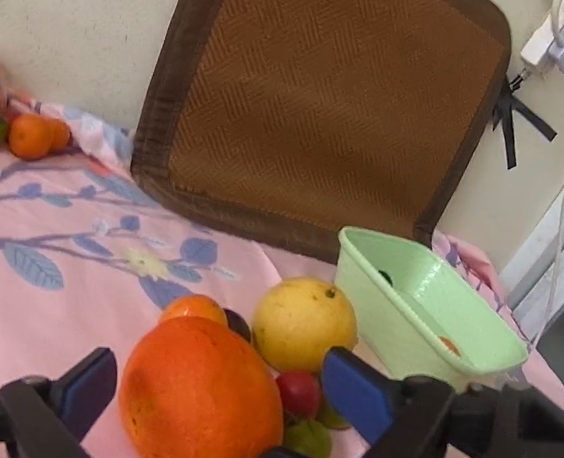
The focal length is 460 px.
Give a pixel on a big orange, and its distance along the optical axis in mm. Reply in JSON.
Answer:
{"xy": [200, 398], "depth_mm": 149}

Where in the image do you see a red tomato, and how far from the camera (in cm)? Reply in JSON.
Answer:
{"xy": [298, 392], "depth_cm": 22.4}

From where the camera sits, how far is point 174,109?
1.374 ft

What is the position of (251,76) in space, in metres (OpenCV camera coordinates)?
(-0.027, -0.146, 0.420)

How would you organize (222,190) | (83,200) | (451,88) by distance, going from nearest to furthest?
(83,200)
(222,190)
(451,88)

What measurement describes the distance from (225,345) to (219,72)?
31.1 centimetres

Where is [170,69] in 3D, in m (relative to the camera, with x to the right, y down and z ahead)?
(-0.101, -0.150, 0.398)

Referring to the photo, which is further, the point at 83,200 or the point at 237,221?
the point at 237,221

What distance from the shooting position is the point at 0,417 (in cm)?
7.6

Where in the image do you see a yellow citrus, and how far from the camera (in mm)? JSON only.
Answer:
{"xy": [304, 322], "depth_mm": 250}

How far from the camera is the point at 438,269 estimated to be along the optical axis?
18.53 inches

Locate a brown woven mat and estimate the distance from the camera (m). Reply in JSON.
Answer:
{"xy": [326, 87], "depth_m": 0.445}

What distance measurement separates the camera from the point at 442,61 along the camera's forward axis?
46.1cm

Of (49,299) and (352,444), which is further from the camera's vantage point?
(352,444)

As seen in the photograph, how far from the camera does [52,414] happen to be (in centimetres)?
7.5

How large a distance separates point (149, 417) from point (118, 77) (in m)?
0.34

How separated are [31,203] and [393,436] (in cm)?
28.3

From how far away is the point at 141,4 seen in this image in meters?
0.36

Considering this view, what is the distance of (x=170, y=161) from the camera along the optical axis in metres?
0.43

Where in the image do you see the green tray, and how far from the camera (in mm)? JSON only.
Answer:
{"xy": [476, 313], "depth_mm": 432}

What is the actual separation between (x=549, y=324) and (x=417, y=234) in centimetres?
31.7

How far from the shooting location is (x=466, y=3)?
43.1cm
